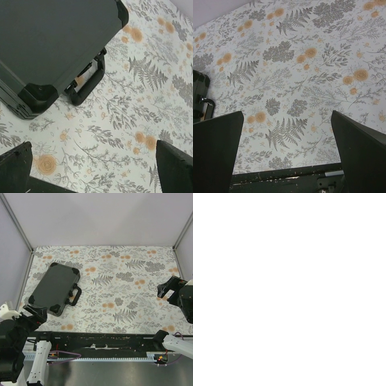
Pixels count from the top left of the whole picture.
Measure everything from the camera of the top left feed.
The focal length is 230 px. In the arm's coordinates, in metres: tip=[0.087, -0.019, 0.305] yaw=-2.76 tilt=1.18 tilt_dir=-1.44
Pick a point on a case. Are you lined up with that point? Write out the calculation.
Case: at (29, 30)
Spot straight below the gripper: (4, 163)
Offset right in the picture ≈ 0.001 m
Offset up in the picture ≈ 0.209 m
Picture right, in the arm's axes = (cos(yaw), sin(yaw)) = (cos(-2.76), sin(-2.76)) = (-0.928, -0.372)
Picture up, in the arm's axes = (-sin(yaw), cos(yaw)) = (0.372, -0.928)
Move = offset right * picture right + offset up * picture up = 0.001 * (-0.928, -0.372) + 0.209 * (0.372, -0.928) = (0.077, -0.194) m
New position = tip + move = (0.087, -0.019) + (0.077, -0.194) = (0.164, -0.213) m
Distance to move = sqrt(0.077^2 + (-0.194)^2) = 0.209 m
Lined up (within 0.02 m)? 0.209 >= 0.02, so no
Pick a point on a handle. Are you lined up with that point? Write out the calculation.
Handle: at (87, 82)
Spot straight below the gripper: (4, 163)
Offset right in the picture ≈ 0.156 m
Offset up in the picture ≈ 0.181 m
Picture right, in the arm's axes = (cos(yaw), sin(yaw)) = (cos(-2.76), sin(-2.76)) = (-0.928, -0.372)
Picture up, in the arm's axes = (-sin(yaw), cos(yaw)) = (0.372, -0.928)
Move = offset right * picture right + offset up * picture up = 0.156 * (-0.928, -0.372) + 0.181 * (0.372, -0.928) = (-0.077, -0.226) m
New position = tip + move = (0.087, -0.019) + (-0.077, -0.226) = (0.010, -0.245) m
Distance to move = sqrt((-0.077)^2 + (-0.226)^2) = 0.239 m
Lined up (within 0.02 m)? 0.239 >= 0.02, so no
